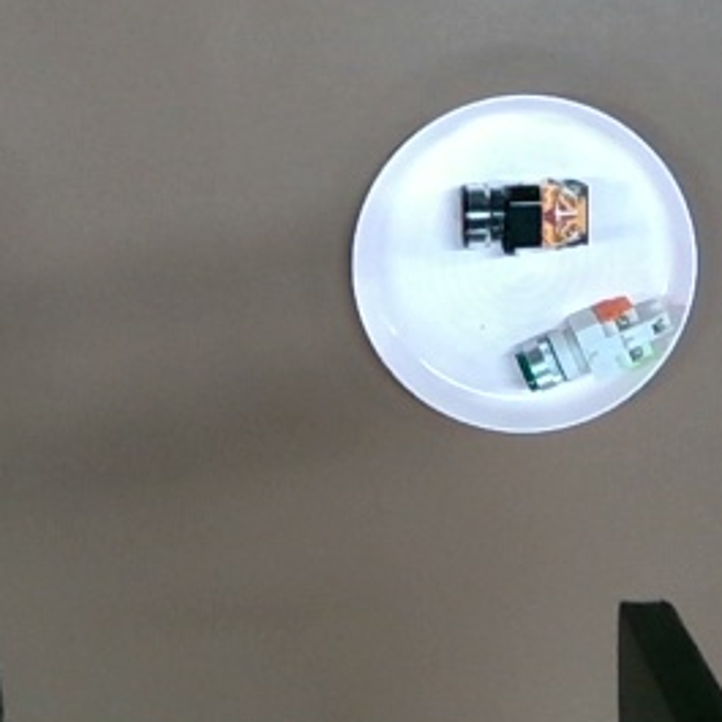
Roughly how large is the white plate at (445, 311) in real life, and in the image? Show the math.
True size ≈ 18.5 cm
Edge pixels: (352, 264), (696, 264)
Size in the image = 696 − 352 = 344 px
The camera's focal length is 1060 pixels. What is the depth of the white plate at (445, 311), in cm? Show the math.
Distance from the camera = focal length × true size / size in the image = 1060 × 18.5 / 344 = 57.0 cm
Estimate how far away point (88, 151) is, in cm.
59.3
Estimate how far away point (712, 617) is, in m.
0.606
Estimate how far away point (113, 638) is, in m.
0.635
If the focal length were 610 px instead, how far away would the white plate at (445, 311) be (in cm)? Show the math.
Distance from the camera = focal length × true size / size in the image = 610 × 18.5 / 344 = 32.8 cm
